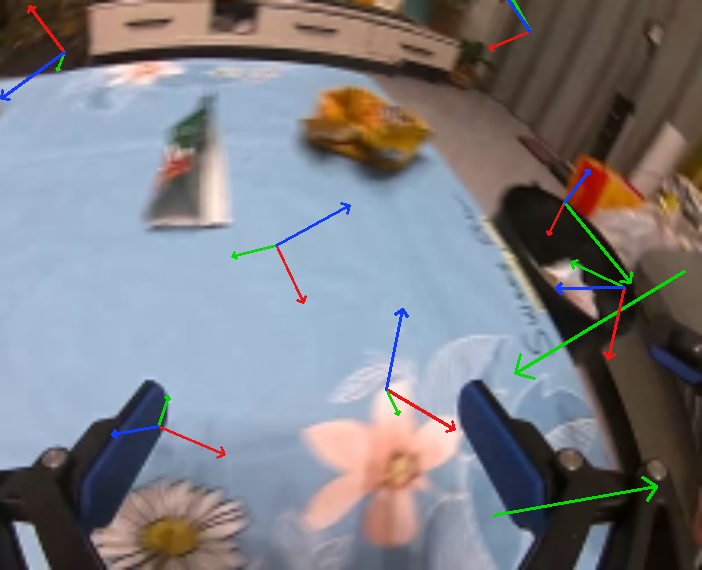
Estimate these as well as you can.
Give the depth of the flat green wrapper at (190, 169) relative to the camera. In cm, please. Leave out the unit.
20.8

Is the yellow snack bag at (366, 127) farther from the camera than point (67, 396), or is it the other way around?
yellow snack bag at (366, 127)

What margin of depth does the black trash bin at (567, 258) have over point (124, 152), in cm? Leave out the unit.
18.4

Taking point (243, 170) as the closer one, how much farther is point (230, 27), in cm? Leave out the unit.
107.6

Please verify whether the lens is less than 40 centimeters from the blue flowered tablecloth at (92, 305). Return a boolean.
True

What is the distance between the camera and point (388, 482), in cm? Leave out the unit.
16.3

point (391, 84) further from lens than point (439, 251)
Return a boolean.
True

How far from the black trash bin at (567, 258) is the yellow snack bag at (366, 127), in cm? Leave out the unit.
34.8

